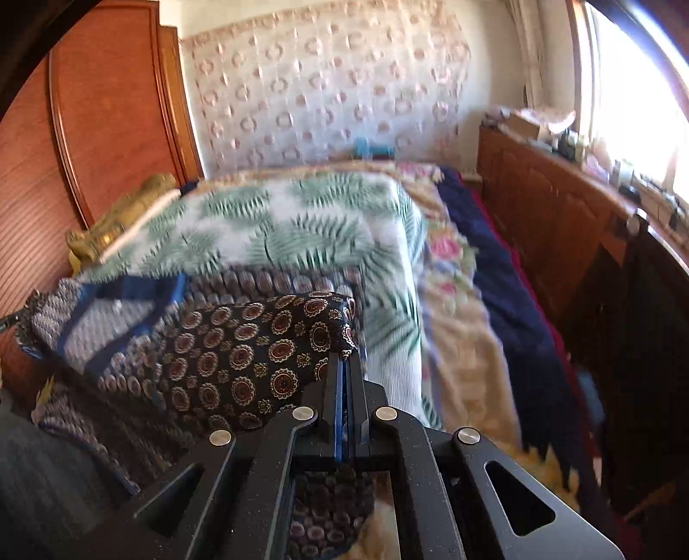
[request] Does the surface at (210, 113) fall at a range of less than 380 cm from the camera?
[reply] yes
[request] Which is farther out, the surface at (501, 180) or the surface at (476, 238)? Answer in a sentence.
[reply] The surface at (501, 180) is farther.
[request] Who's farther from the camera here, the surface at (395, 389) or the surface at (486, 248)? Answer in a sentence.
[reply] The surface at (486, 248) is the farther one.
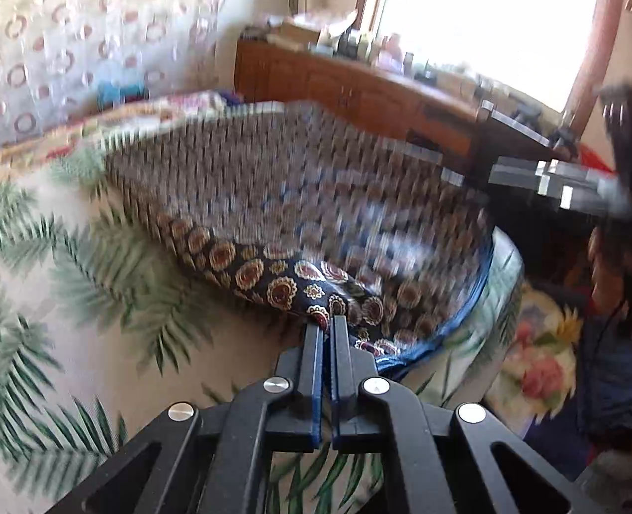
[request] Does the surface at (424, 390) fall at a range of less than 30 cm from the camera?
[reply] yes
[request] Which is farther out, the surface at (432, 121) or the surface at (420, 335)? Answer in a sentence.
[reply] The surface at (432, 121) is farther.
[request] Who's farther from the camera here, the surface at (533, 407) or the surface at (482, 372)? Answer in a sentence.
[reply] The surface at (533, 407) is the farther one.
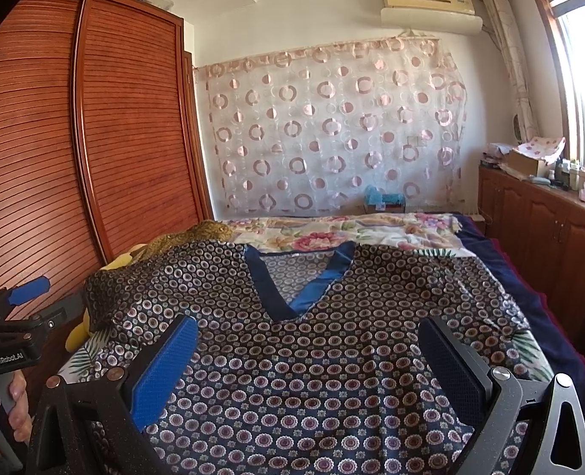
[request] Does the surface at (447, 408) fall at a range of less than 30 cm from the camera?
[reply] yes
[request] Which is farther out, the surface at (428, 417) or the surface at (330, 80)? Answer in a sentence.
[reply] The surface at (330, 80) is farther.
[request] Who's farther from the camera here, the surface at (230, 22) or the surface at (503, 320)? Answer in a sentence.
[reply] The surface at (230, 22) is the farther one.
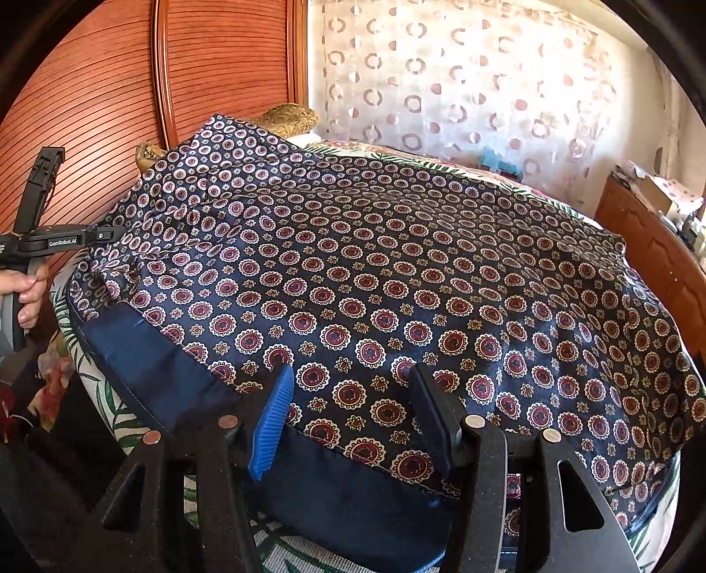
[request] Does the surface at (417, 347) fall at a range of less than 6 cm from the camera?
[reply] no
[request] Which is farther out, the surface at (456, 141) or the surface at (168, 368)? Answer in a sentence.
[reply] The surface at (456, 141) is farther.
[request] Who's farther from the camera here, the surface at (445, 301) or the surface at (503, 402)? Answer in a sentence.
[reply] The surface at (445, 301) is the farther one.
